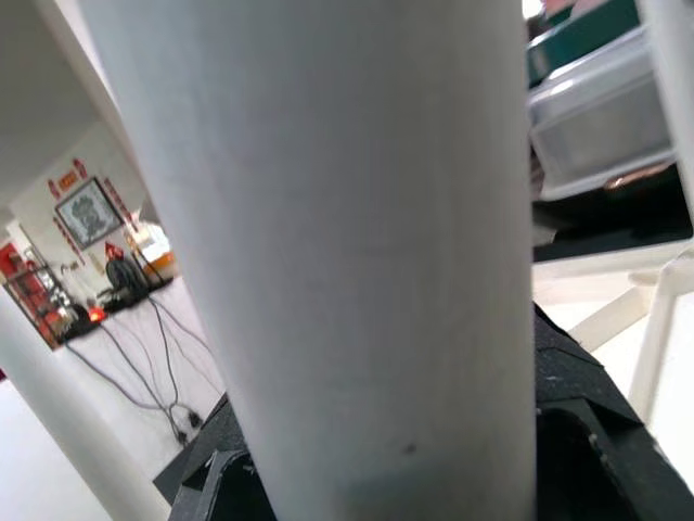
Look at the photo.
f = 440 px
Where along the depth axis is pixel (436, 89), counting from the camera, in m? 0.044
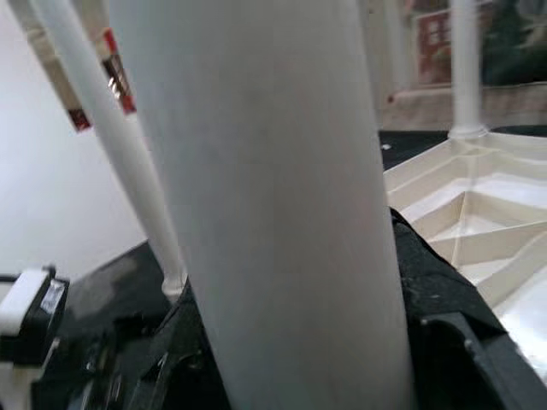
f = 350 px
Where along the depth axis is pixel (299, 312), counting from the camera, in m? 0.053
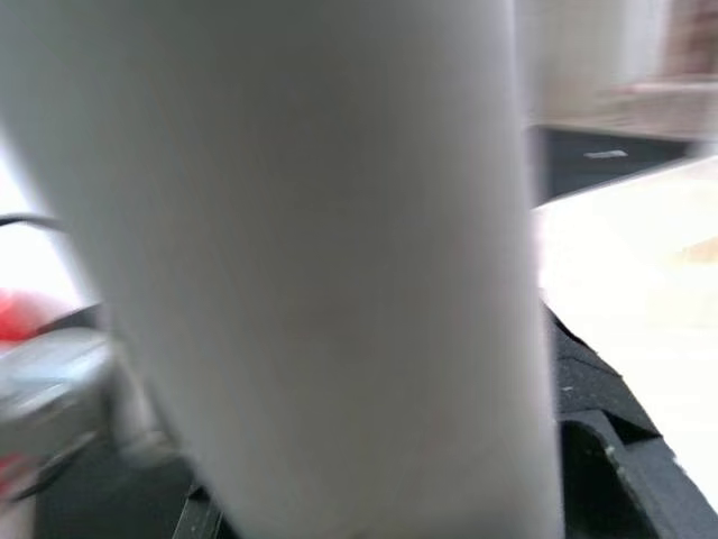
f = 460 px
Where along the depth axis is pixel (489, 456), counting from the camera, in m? 0.063
